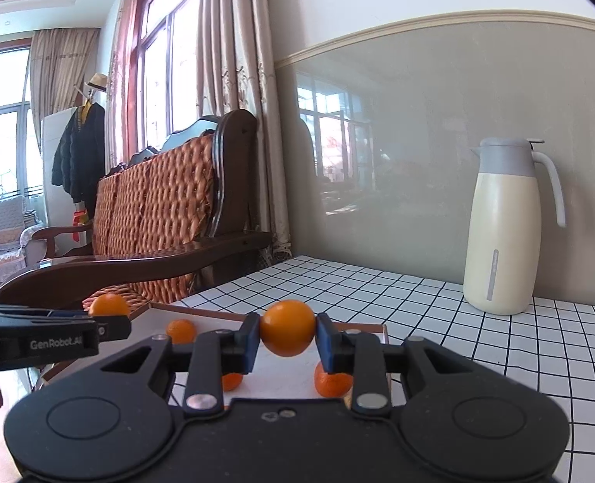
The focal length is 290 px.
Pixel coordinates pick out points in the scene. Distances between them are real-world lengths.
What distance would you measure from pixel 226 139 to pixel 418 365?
2.352ft

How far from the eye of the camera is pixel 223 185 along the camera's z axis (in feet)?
2.302

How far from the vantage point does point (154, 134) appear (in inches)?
63.79

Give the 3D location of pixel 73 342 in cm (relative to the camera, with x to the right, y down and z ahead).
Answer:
(-11.6, 5.2, 11.0)

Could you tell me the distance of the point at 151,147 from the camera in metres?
1.161

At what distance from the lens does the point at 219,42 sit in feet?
2.462

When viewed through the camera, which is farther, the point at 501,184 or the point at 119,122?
the point at 119,122

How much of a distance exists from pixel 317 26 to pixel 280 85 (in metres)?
0.214

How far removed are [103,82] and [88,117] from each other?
0.320 meters

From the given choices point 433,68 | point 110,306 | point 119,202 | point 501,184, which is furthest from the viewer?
point 119,202

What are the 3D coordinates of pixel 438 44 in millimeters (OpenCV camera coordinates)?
(299, -417, 452)

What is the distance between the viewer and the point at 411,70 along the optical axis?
0.511 meters

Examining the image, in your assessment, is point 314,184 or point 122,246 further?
point 122,246

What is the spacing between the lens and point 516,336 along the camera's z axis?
30.5cm

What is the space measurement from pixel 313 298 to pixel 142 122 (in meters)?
1.932

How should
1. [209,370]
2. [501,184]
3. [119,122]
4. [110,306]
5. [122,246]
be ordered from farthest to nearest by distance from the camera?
1. [119,122]
2. [122,246]
3. [501,184]
4. [110,306]
5. [209,370]

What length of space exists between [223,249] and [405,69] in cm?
58.1

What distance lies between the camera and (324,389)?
0.239m

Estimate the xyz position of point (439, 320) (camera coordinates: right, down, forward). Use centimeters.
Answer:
(21.4, 11.7, 38.6)

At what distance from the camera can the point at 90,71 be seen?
8.143 feet

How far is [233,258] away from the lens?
71.3 cm

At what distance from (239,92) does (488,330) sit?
84.1cm

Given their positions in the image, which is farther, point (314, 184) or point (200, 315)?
point (314, 184)
